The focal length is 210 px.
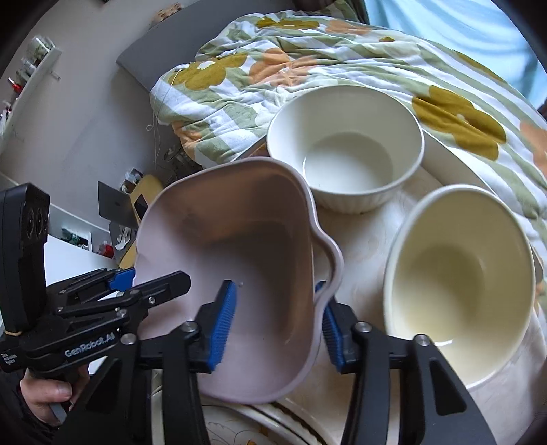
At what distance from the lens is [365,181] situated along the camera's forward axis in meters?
0.16

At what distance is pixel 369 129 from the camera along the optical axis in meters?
0.15

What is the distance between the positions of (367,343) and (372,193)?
73 mm

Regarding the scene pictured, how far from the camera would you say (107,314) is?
0.08 meters

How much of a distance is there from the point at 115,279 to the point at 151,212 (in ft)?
0.22

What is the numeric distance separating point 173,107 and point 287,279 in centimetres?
71.8

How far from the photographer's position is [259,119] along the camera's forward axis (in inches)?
20.31

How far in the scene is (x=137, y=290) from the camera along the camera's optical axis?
0.368 feet

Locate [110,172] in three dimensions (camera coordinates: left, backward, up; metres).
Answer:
(0.930, -0.888, 0.351)

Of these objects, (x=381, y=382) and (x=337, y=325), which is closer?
(x=381, y=382)

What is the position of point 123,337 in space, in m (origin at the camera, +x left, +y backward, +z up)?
(0.063, -0.063, -0.043)

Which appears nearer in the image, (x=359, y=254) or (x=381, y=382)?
(x=381, y=382)

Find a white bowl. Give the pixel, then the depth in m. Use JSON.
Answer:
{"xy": [345, 150], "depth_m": 0.172}

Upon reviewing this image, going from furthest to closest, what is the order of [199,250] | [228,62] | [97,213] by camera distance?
[97,213] → [228,62] → [199,250]

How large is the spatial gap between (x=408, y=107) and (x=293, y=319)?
1.697ft

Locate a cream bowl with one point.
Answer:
(458,277)

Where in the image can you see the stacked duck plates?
(239, 424)

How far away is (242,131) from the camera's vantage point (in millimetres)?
510

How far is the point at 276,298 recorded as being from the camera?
0.15 m

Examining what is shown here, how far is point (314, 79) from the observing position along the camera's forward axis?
0.50 meters

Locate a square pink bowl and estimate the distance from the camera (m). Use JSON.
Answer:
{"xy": [239, 246], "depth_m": 0.179}
